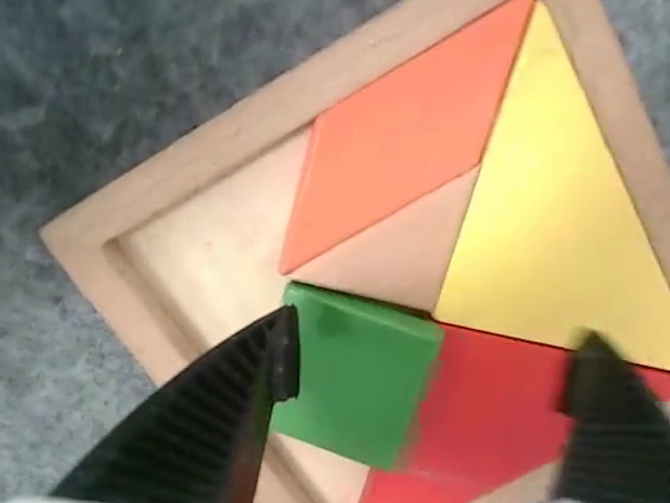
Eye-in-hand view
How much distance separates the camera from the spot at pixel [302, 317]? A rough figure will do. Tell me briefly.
Looks like 128 mm.
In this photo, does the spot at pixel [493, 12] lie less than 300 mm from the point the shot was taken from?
Yep.
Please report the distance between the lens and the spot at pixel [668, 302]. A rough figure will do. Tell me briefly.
Roughly 136 mm.
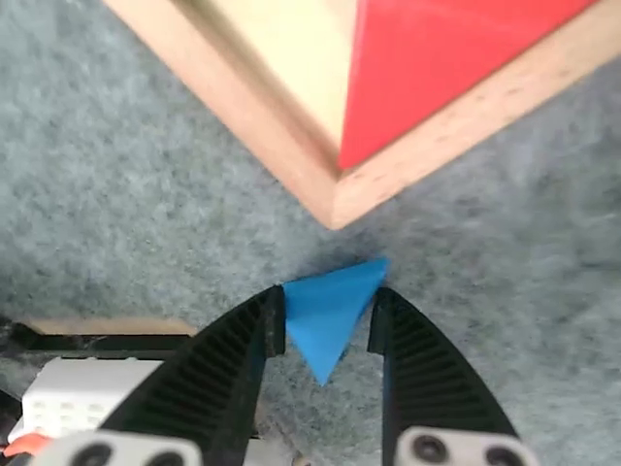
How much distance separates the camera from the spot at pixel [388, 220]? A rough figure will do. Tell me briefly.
Looks like 109 mm.
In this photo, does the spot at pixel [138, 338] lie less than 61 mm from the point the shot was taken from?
Nope.
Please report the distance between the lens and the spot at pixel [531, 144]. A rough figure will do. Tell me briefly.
Roughly 94 mm.
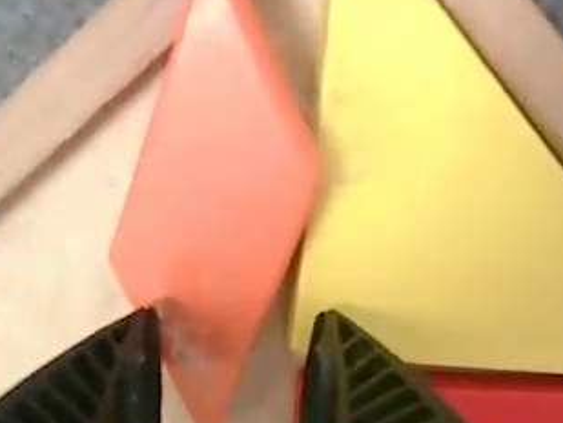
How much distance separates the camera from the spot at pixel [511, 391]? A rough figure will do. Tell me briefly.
Looks like 133 mm.
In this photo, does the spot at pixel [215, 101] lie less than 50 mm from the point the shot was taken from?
Nope.
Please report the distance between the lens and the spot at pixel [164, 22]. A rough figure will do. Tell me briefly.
Roughly 118 mm.
